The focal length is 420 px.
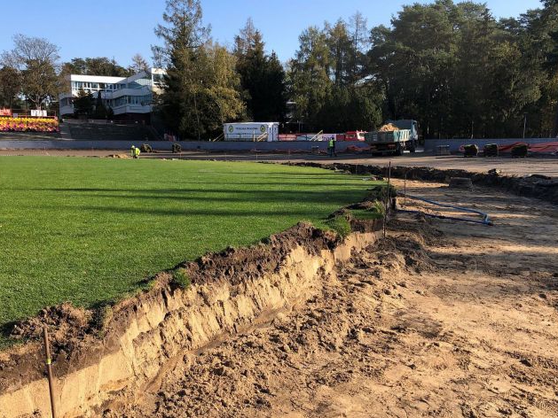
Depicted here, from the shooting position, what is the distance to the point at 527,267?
22.8 ft

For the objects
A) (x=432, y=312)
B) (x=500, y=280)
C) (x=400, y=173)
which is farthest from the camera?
(x=400, y=173)

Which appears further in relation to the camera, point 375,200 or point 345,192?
point 345,192

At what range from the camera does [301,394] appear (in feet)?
11.3

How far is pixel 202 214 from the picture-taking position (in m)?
7.62

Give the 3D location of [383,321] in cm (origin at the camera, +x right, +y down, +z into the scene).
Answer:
(119, 129, 488)

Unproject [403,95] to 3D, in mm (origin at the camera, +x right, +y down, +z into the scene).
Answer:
(15458, -14231, 53722)

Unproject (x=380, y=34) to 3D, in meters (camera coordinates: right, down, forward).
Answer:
(13.48, -23.43, 57.42)

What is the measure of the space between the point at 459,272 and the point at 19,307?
5952 millimetres

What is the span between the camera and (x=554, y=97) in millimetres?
48755

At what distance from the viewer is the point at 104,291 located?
382cm

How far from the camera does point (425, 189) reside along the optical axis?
17762mm

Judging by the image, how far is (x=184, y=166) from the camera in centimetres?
2308

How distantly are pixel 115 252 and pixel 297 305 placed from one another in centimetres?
228

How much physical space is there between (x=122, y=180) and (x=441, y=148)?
1298 inches

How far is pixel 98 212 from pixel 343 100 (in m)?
49.3

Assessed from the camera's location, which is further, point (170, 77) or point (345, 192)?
point (170, 77)

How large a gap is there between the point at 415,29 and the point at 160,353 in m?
55.4

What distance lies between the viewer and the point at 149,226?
651 cm

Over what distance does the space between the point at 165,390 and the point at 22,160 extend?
26.7 metres

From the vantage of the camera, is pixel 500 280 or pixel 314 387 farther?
pixel 500 280

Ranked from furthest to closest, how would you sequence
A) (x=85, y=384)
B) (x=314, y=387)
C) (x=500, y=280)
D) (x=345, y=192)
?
(x=345, y=192)
(x=500, y=280)
(x=314, y=387)
(x=85, y=384)

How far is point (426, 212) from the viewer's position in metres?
11.5
